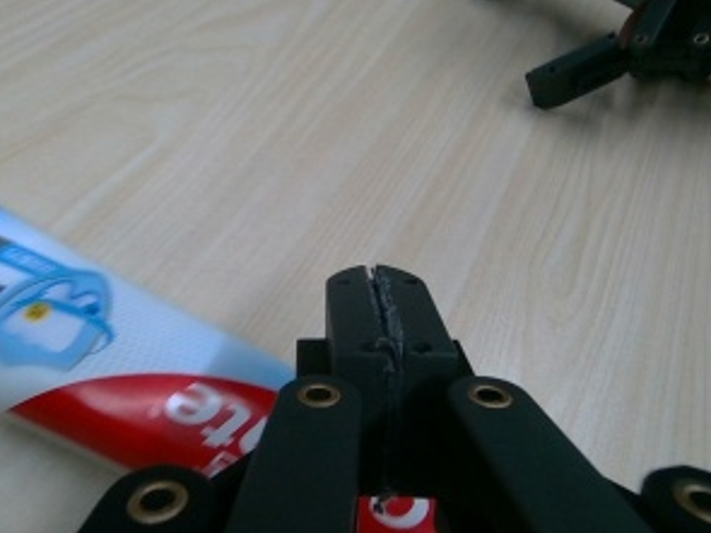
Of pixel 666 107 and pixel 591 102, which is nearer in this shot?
pixel 591 102

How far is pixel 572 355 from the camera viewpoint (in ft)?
0.629

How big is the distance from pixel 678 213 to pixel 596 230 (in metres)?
0.055

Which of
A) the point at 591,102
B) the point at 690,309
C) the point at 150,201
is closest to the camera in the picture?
the point at 150,201

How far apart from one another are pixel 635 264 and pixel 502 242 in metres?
0.062

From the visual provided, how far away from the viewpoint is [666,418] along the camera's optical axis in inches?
7.43

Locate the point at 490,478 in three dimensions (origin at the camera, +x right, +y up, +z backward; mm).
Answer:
(15, -24, -59)

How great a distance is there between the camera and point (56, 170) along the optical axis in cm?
17.0

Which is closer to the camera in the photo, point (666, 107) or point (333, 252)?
point (333, 252)

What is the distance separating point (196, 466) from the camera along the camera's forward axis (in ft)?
0.358

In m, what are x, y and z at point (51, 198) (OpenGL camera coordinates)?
(-0.098, 0.022, -0.163)

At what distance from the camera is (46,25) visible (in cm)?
20.3

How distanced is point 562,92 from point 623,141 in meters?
0.050

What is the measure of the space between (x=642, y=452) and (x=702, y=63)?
0.542 feet

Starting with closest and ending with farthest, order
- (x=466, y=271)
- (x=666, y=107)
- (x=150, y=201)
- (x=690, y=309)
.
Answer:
(x=150, y=201)
(x=466, y=271)
(x=690, y=309)
(x=666, y=107)

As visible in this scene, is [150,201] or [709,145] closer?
[150,201]

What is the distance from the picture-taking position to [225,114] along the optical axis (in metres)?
0.206

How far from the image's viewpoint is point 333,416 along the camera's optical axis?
0.220 ft

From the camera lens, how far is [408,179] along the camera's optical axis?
0.217 m

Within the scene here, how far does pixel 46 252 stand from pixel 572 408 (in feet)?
0.555

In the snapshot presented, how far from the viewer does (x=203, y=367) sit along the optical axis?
120mm

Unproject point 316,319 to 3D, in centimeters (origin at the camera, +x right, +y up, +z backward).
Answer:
(-1.3, -1.7, -16.9)

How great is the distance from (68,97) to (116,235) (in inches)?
2.54
